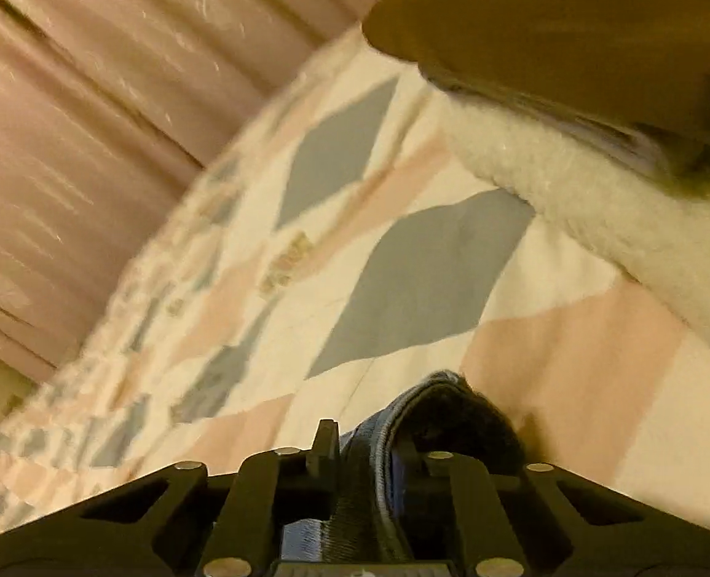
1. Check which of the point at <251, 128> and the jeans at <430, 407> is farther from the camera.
The point at <251, 128>, it's more distant.
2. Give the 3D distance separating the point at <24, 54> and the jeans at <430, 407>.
It comes to 211.8 cm.
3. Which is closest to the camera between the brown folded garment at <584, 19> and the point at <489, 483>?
The point at <489, 483> is in front.
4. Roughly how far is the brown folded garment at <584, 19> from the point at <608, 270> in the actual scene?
They're about 11.9 cm apart.
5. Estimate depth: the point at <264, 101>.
I'd estimate 175.9 cm.
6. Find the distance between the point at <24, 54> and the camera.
I'd say 134.9 cm.
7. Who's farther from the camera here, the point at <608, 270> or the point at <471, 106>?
It would be the point at <471, 106>.
